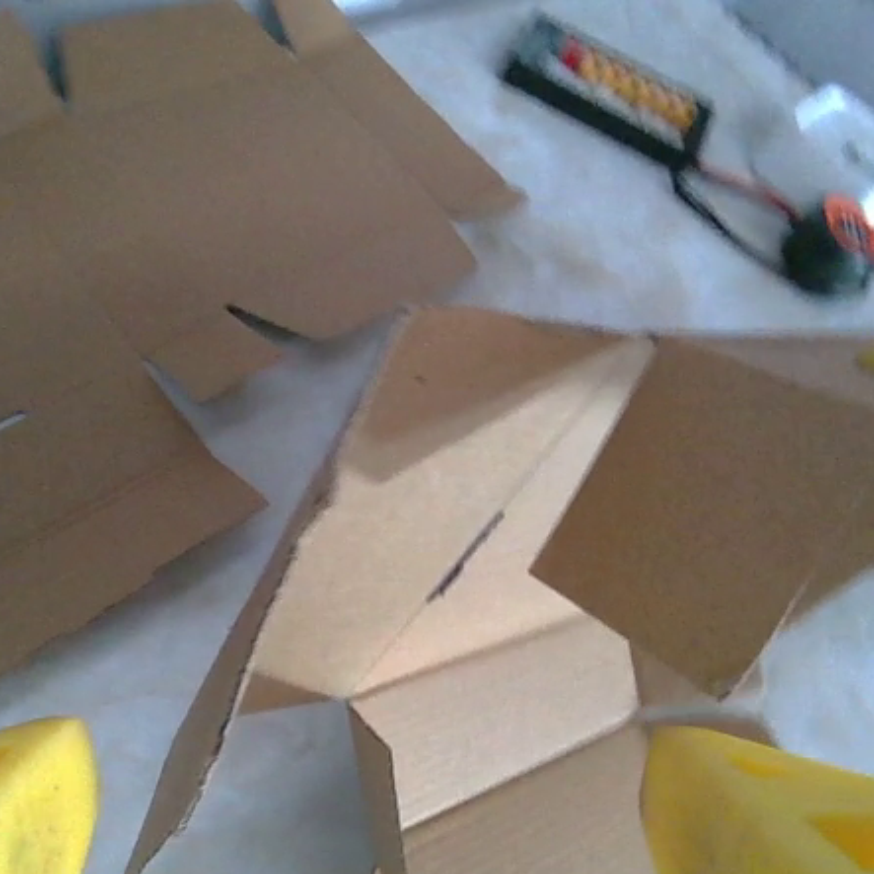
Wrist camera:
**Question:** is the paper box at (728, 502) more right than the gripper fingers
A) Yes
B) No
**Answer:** A

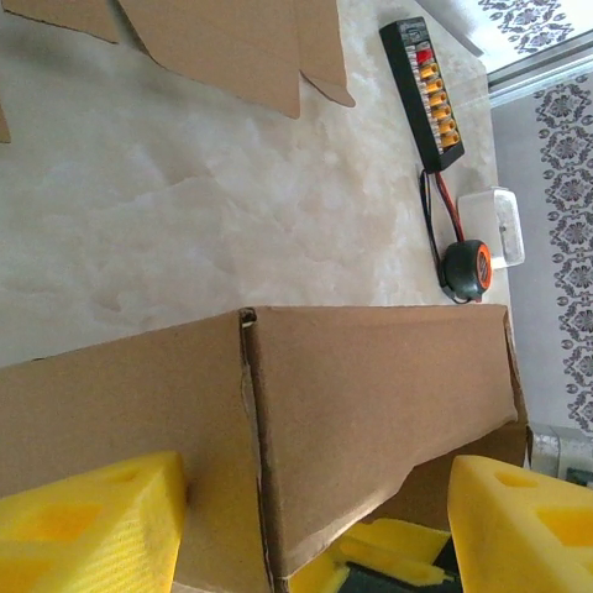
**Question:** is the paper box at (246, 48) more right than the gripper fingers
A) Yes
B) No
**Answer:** B

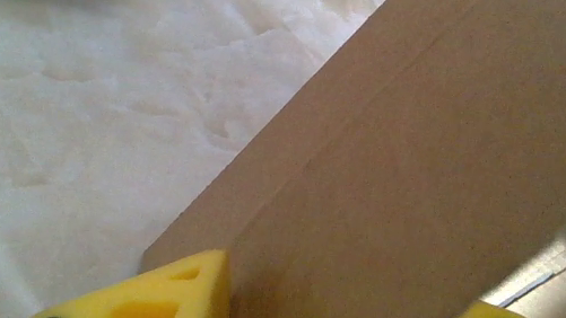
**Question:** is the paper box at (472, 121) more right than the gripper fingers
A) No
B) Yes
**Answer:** B

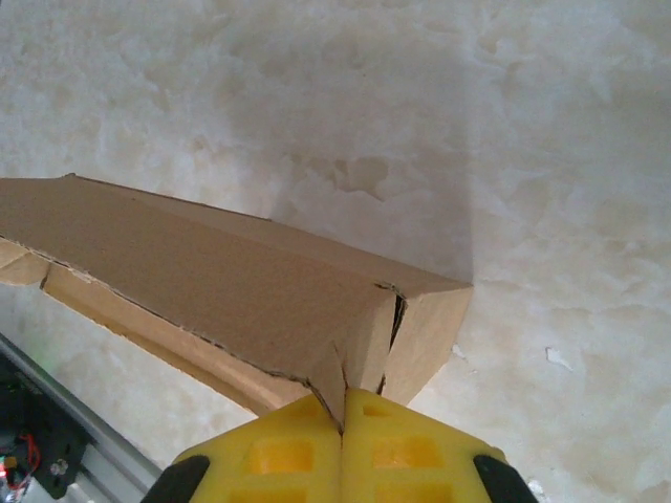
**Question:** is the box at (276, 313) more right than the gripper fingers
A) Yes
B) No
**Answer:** B

